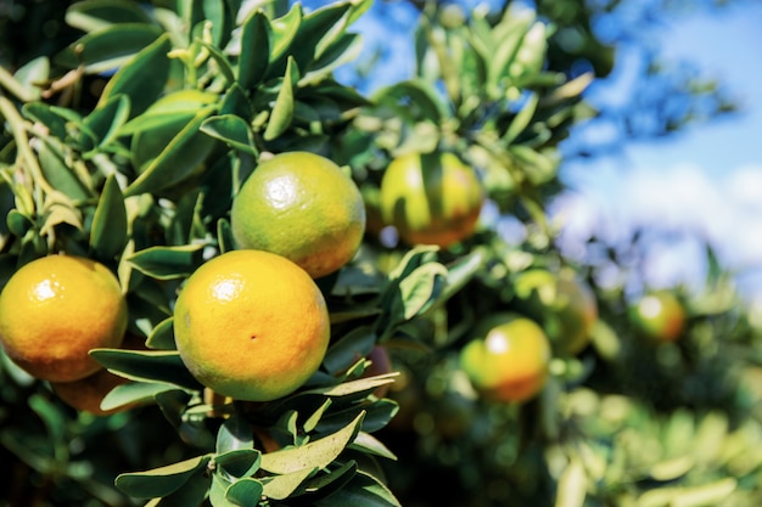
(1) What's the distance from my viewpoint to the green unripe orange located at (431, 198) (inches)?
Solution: The camera sees the green unripe orange located at (431, 198) at a depth of 25.9 inches.
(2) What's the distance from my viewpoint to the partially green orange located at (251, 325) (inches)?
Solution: The camera sees the partially green orange located at (251, 325) at a depth of 19.5 inches.
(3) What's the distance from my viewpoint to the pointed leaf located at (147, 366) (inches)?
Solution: The camera sees the pointed leaf located at (147, 366) at a depth of 20.4 inches.
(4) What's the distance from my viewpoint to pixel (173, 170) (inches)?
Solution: The camera sees pixel (173, 170) at a depth of 21.7 inches.
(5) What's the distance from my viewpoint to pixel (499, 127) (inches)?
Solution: The camera sees pixel (499, 127) at a depth of 28.3 inches.
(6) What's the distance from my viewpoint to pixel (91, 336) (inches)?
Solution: The camera sees pixel (91, 336) at a depth of 20.7 inches.
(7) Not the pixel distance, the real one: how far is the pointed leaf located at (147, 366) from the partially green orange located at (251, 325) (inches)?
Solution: The pointed leaf located at (147, 366) and the partially green orange located at (251, 325) are 2.2 inches apart.
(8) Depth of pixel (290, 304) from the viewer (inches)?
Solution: The camera is separated from pixel (290, 304) by 19.6 inches.
